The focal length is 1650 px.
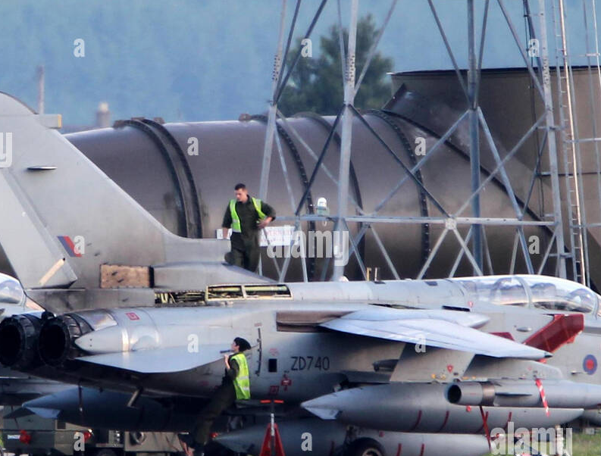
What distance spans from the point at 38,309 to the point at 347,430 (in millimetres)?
7084

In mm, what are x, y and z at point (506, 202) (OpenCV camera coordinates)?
(4379, -539, 35110)

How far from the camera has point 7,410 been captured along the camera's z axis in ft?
81.5

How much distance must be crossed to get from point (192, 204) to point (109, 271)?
464 inches

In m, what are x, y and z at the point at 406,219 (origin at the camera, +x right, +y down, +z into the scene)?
(1.86, -0.15, 28.97)

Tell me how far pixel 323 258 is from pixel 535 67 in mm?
5837

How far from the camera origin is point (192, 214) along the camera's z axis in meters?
32.8

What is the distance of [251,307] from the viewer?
865 inches

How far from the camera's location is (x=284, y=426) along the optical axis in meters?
22.2

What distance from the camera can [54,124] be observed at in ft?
69.0

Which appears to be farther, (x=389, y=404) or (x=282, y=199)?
(x=282, y=199)

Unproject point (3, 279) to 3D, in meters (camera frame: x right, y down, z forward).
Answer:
(-4.74, 0.83, 26.38)

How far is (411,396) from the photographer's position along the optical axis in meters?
21.7

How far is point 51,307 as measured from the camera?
68.2 feet

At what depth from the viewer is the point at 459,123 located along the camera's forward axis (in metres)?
33.5

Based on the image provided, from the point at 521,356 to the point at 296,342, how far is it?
9.99 feet

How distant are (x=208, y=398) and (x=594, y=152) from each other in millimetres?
15776

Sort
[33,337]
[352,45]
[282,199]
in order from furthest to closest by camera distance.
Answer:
[282,199] > [352,45] > [33,337]

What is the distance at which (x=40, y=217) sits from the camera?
20.7m

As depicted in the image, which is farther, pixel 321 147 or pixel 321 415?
pixel 321 147

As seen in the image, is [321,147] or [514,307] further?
[321,147]

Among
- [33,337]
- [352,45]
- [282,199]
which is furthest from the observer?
[282,199]

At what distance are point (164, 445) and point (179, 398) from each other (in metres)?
1.94
